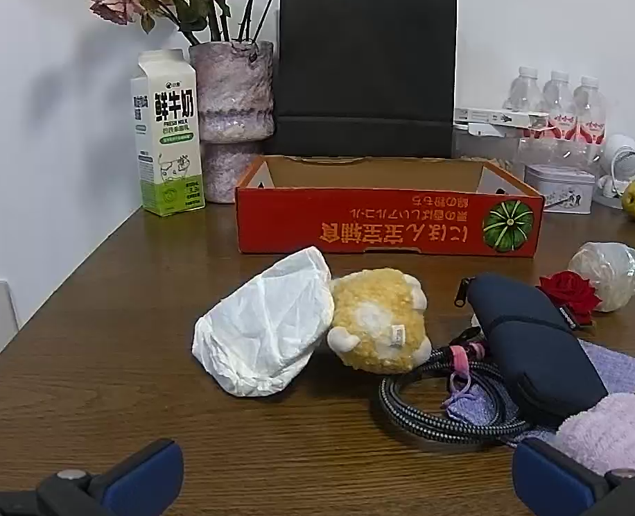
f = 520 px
In this picture, how far from the camera is the navy pouch @ (535, 349)?
A. 24.4 inches
B. 16.1 inches
C. 10.7 inches
Answer:
C
How far is the milk carton @ (168, 134) from me, looking through this camera?
A. 44.1 inches
B. 26.7 inches
Answer:
B
Give me the range from the camera to point (398, 432).
A. 10.6 inches
B. 5.3 inches
C. 21.3 inches
Answer:
A
Please determine whether the black paper bag @ (365, 72) is closer to the camera than the yellow plush toy @ (383, 329).
A. Yes
B. No
Answer:
B
distance camera the white crumpled bag @ (268, 332)
A. 1.2 inches
B. 2.6 inches
C. 5.5 inches
D. 11.6 inches
Answer:
D
Is the red cardboard box @ (386, 228) less than 9 inches from the camera?
A. No
B. Yes
Answer:
A
Compute the depth of the folded lilac towel @ (632, 443) in camera coordinates.
A. 7.3 inches
B. 3.9 inches
Answer:
A
